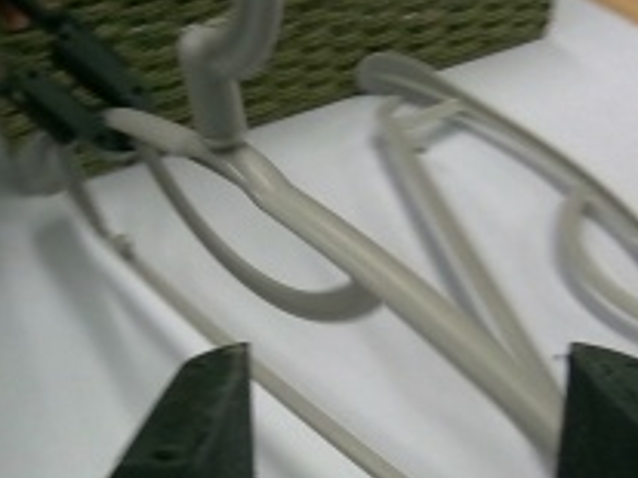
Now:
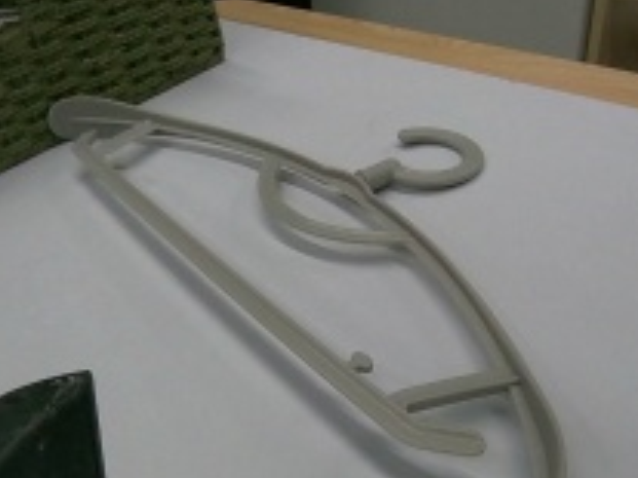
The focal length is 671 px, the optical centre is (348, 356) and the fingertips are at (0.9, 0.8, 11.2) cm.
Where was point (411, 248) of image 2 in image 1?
out of view
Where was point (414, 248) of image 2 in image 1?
out of view
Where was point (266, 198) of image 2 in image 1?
[564, 233]
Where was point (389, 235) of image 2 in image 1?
out of view
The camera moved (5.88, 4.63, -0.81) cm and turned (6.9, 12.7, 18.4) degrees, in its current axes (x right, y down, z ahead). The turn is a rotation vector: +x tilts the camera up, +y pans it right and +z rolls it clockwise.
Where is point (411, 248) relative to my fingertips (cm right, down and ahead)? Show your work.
Same point in image 1: out of view, so can't triangulate
Estimated depth: about 31.7 cm
Right of the camera = (x - centre x) * depth / focal length = (411 - 348) * 31.7 / 671 = 3.0 cm
Down from the camera = (y - centre y) * depth / focal length = (248 - 356) * 31.7 / 671 = -5.1 cm
Offset = (right, down, depth) - fingertips = (3.0, -5.1, 31.7) - (0.9, 0.8, 11.2) = (2.1, -5.9, 20.5) cm
Would closing now pinch that exact spot? no
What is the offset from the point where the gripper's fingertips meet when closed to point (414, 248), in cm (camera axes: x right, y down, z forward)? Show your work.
Same point in image 1: out of view, so can't triangulate
Estimated depth: about 31.5 cm
Right of the camera = (x - centre x) * depth / focal length = (414 - 348) * 31.5 / 671 = 3.1 cm
Down from the camera = (y - centre y) * depth / focal length = (248 - 356) * 31.5 / 671 = -5.1 cm
Offset = (right, down, depth) - fingertips = (3.1, -5.1, 31.5) - (0.9, 0.8, 11.2) = (2.2, -5.9, 20.3) cm
Would closing now pinch that exact spot? no
